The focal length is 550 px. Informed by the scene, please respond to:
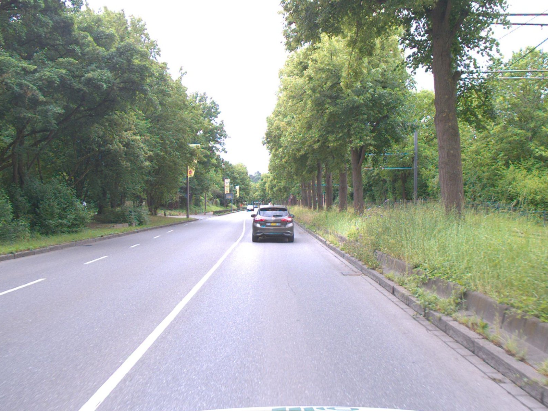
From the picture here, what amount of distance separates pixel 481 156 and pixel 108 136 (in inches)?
1308

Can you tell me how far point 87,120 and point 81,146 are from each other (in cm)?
972

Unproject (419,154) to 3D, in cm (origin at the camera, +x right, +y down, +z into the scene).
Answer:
(1899, -634, 7184)

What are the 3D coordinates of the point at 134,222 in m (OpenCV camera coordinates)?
(-9.56, 1.14, 38.15)

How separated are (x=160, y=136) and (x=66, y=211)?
42.6 ft

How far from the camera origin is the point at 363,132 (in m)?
26.6

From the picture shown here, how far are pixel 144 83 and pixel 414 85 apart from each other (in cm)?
1382

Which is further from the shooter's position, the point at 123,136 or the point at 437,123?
the point at 123,136

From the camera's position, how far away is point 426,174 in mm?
67165

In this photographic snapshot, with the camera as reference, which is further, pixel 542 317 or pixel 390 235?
pixel 390 235

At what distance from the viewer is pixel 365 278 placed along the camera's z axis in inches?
464

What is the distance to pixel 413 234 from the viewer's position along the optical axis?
11.4 metres

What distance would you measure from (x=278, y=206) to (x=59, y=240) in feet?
30.3

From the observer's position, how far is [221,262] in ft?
49.9

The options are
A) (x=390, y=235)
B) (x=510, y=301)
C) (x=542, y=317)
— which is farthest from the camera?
(x=390, y=235)

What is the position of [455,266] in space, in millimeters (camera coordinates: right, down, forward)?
(2914, 933, 8838)

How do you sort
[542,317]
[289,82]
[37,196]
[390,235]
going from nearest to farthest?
[542,317]
[390,235]
[37,196]
[289,82]

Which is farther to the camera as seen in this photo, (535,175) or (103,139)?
(535,175)

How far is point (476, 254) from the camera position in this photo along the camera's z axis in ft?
26.0

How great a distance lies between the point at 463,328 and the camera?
20.8 ft

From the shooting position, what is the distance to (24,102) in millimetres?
20110

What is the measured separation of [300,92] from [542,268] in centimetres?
2296

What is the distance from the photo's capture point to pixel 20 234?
22147 millimetres
